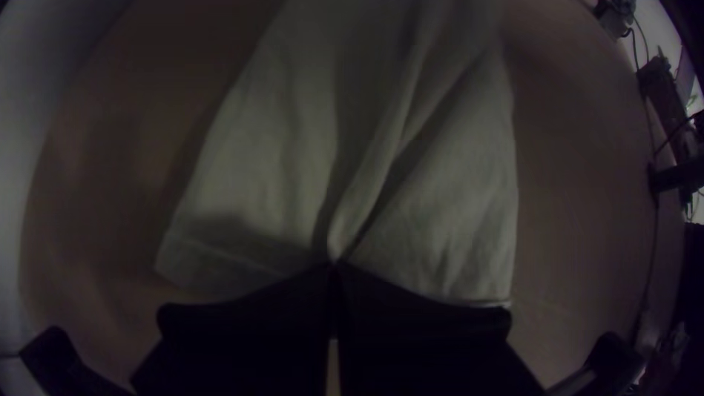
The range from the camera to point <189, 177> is 5.2 in.
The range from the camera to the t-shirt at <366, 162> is 4.8 in.
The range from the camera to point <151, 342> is 4.4 in.
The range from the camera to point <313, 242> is 4.6 in.
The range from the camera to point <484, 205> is 4.8 in.
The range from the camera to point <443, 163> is 4.9 in.
